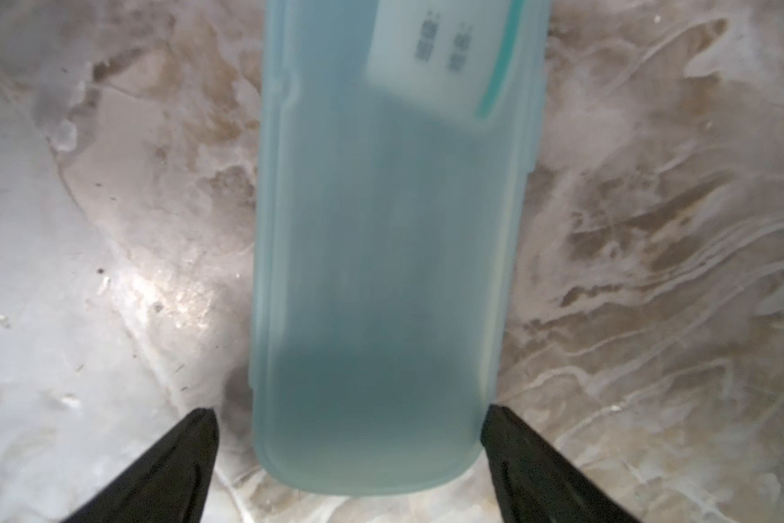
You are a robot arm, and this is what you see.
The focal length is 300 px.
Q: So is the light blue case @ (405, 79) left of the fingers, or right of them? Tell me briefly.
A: Right for the light blue case @ (405, 79).
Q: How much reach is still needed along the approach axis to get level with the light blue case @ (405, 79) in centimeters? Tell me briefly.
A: About 4 centimetres, forward only.
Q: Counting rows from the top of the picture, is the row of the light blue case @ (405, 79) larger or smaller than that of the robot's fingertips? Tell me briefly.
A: The row number is smaller for the light blue case @ (405, 79).
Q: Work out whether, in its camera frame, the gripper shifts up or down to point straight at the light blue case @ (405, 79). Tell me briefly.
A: Camera frame says up.
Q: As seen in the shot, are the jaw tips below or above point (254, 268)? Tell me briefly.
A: In the shot, the jaw tips are below point (254, 268).
